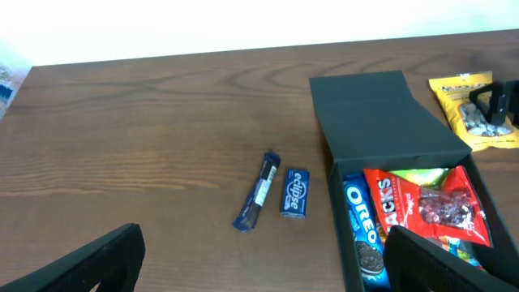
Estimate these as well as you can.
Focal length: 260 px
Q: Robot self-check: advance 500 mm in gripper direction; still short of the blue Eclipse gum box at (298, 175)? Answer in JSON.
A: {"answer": false}
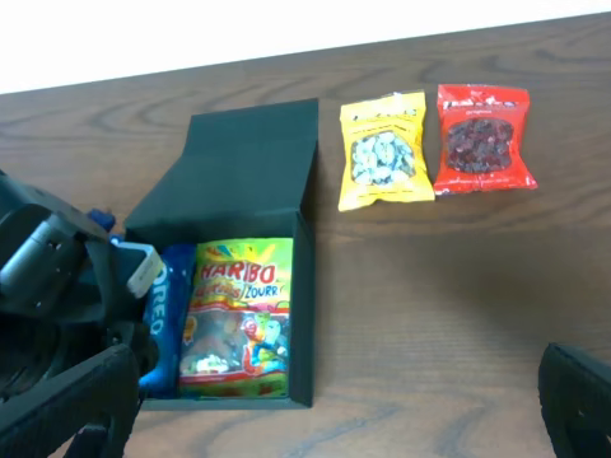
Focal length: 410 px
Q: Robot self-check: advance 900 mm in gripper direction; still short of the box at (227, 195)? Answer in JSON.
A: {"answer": false}
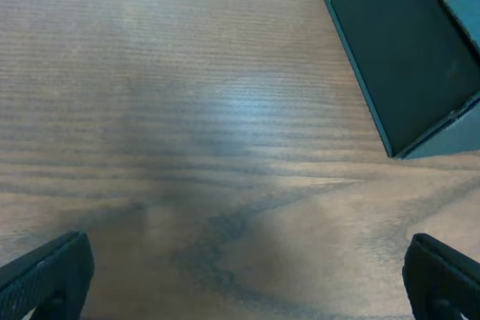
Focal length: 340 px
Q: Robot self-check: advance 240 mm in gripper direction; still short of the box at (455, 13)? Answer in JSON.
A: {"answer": false}
